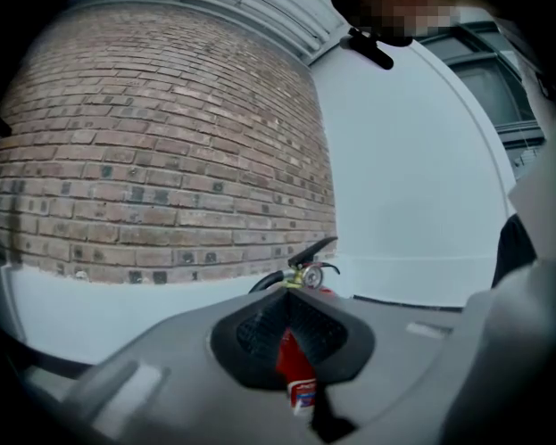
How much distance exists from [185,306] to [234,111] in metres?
0.761

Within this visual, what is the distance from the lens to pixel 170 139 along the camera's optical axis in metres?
0.333

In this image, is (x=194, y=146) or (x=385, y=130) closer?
(x=194, y=146)

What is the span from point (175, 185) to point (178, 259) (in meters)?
0.221

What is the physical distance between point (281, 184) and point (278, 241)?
0.861 feet

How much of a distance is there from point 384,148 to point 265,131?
71.4 centimetres

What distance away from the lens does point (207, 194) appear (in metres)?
0.410

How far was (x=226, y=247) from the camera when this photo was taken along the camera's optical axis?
0.434 meters

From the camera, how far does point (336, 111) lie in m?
0.875

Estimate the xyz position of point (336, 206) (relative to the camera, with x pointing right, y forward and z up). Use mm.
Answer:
(410, 888, 112)

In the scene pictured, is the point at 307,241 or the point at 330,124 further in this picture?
the point at 330,124

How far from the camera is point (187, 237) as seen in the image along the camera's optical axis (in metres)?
0.363

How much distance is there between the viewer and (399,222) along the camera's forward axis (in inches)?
22.97

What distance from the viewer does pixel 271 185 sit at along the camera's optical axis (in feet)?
1.883

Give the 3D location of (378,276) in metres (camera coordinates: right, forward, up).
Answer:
(0.573, 0.629, -0.313)

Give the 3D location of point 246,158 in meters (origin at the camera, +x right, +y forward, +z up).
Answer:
(-0.127, 0.508, 0.261)

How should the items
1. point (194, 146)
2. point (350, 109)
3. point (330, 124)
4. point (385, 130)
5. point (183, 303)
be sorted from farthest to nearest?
point (330, 124) > point (350, 109) > point (385, 130) > point (194, 146) > point (183, 303)

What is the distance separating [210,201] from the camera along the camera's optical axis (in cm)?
41.4

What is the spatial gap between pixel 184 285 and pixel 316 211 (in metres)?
0.699

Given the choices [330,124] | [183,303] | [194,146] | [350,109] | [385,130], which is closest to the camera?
[183,303]

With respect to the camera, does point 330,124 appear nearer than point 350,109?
No

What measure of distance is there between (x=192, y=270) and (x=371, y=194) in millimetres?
954

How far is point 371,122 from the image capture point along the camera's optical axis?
0.669 m
